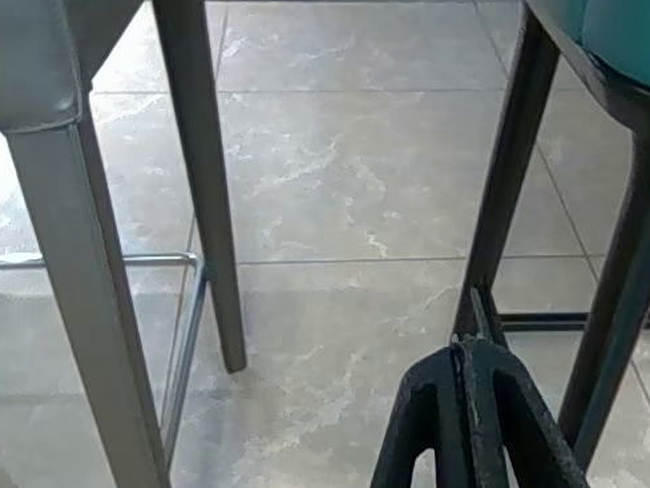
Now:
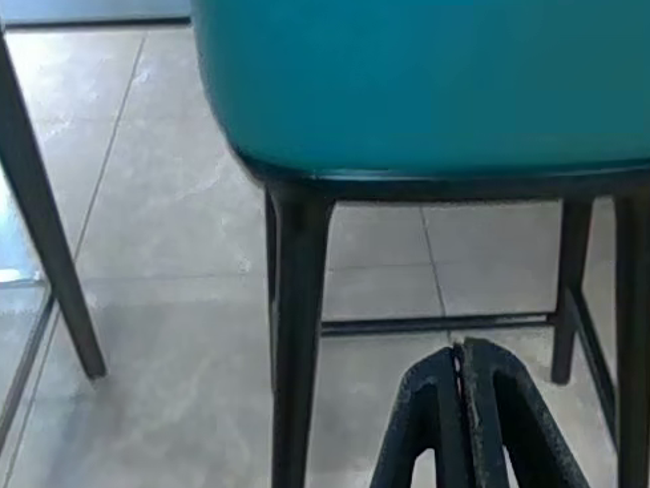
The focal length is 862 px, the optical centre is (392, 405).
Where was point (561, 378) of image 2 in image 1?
out of view
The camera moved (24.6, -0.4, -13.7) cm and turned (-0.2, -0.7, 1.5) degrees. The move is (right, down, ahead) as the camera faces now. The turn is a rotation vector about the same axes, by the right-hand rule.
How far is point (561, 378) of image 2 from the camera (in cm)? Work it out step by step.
Match in image 1: out of view, so can't triangulate
Depth ~ 125.1 cm
